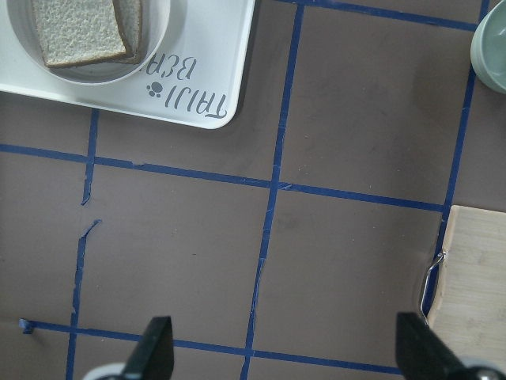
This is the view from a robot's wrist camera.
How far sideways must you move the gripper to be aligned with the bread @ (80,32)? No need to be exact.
left 22 cm
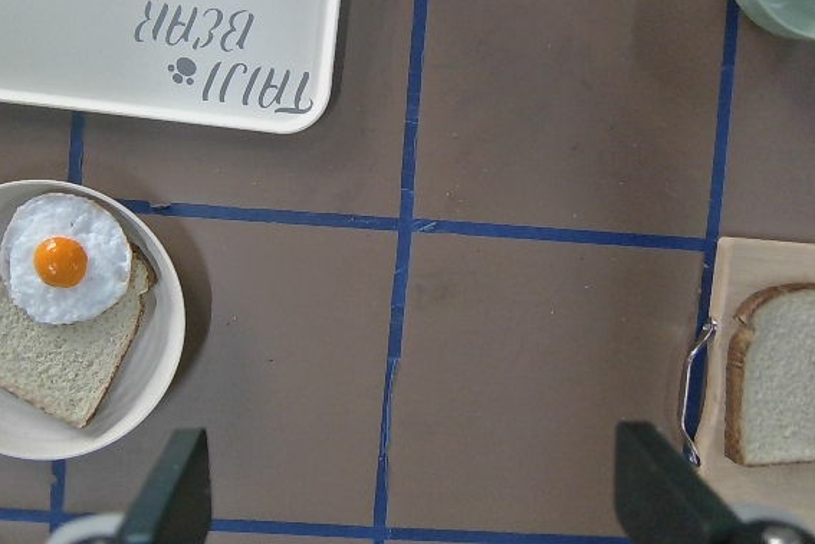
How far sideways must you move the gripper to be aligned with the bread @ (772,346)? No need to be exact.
right 29 cm
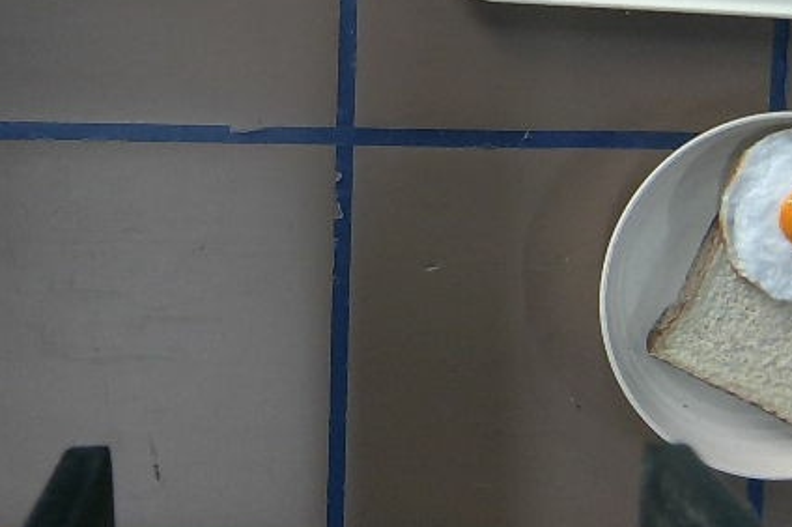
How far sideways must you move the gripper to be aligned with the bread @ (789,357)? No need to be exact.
right 25 cm
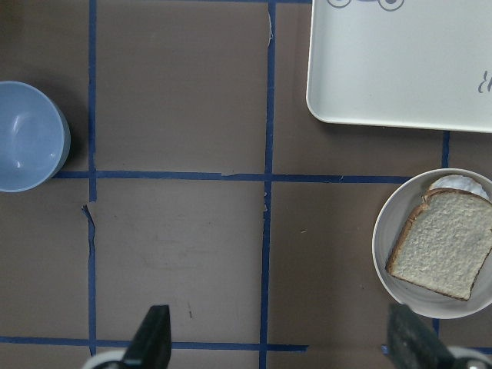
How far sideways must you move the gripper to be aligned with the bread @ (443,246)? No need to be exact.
right 24 cm
